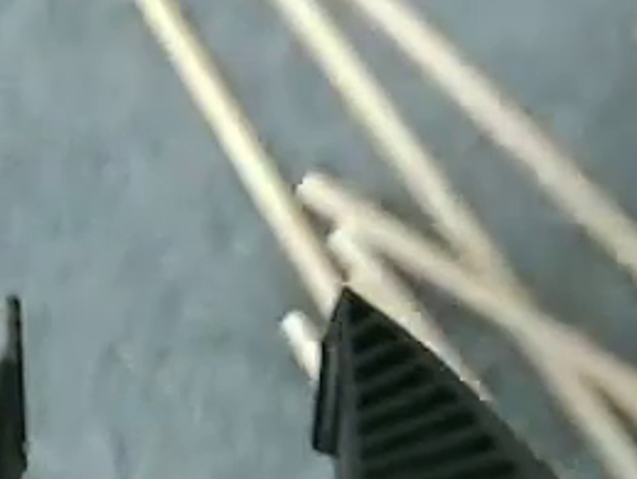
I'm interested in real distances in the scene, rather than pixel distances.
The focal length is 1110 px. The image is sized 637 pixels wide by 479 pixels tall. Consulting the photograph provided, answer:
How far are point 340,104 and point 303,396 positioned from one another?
0.069m

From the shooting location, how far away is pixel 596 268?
26.4 centimetres

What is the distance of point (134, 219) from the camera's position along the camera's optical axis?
0.260m

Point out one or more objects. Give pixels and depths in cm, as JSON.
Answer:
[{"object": "wooden chopsticks", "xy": [207, 99], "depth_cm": 26.2}]

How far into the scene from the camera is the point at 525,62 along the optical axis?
0.892 ft

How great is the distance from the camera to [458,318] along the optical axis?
26.0cm

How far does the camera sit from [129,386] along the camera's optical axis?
0.253 metres

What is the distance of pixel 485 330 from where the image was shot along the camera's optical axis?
0.852ft

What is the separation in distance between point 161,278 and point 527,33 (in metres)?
0.105

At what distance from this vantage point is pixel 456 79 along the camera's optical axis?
270 mm

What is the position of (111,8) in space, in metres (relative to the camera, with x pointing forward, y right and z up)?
(0.268, -0.051, 0.057)

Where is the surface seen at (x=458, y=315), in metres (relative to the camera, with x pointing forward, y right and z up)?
(0.260, 0.031, -0.017)

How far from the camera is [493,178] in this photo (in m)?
0.266

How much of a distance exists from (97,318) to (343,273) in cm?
5.7

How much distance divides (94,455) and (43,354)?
0.026 meters
